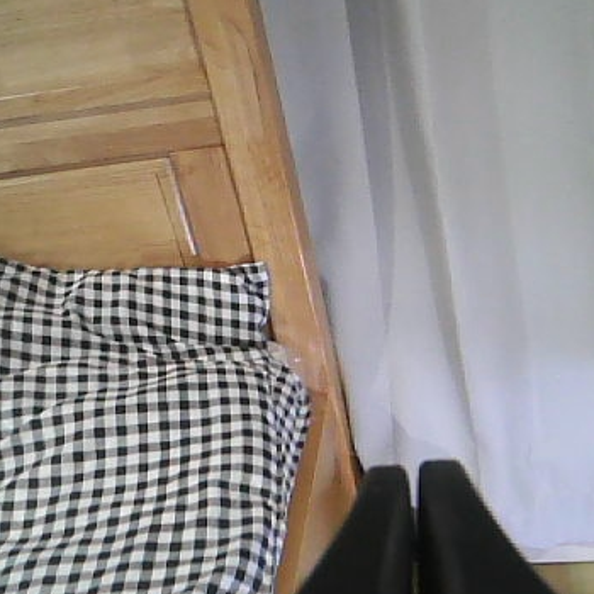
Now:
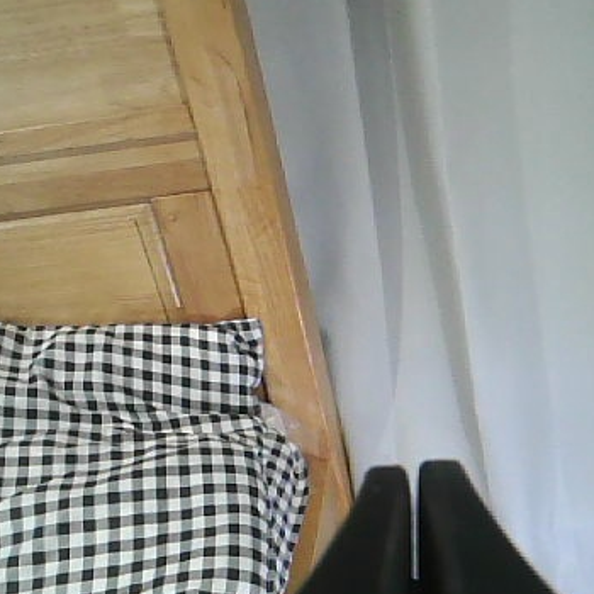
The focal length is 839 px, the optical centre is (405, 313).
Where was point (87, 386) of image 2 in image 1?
[114, 320]
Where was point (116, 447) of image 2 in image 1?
[142, 369]
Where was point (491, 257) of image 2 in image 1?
[473, 209]
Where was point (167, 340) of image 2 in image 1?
[184, 281]
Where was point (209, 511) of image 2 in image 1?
[225, 420]
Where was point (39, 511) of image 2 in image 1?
[78, 418]
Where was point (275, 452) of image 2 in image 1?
[281, 379]
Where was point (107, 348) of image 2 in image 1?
[131, 288]
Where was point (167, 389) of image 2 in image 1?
[184, 324]
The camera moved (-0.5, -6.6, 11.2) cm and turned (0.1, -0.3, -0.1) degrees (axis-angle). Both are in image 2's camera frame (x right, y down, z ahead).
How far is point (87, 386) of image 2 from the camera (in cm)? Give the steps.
In image 1: (114, 320)
Lens distortion: small
With the camera's turn undone = (114, 320) rotated by (-0.1, 0.3, 0.1) degrees = (119, 321)
Parallax in y = 321 − 386 = -65 px
Pixels from centre = 321 − 313 = 8 px
Depth = (focal length × move down − pixels from centre × move ahead) ÷ parallax = (839 × (-6.6) − 8 × 11.2) ÷ (-65) = (-5537.4 − 89.6) ÷ (-65) = -5627 ÷ (-65) = 86.6 cm
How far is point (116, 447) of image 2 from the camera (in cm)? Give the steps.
In image 1: (142, 369)
Lens distortion: small
With the camera's turn undone = (142, 369) rotated by (-0.1, 0.3, 0.1) degrees = (147, 370)
Parallax in y = 370 − 447 = -77 px
Pixels from centre = 370 − 313 = 57 px
Depth = (focal length × move down − pixels from centre × move ahead) ÷ parallax = (839 × (-6.6) − 57 × 11.2) ÷ (-77) = (-5537.4 − 638.4) ÷ (-77) = -6175.8 ÷ (-77) = 80.2 cm
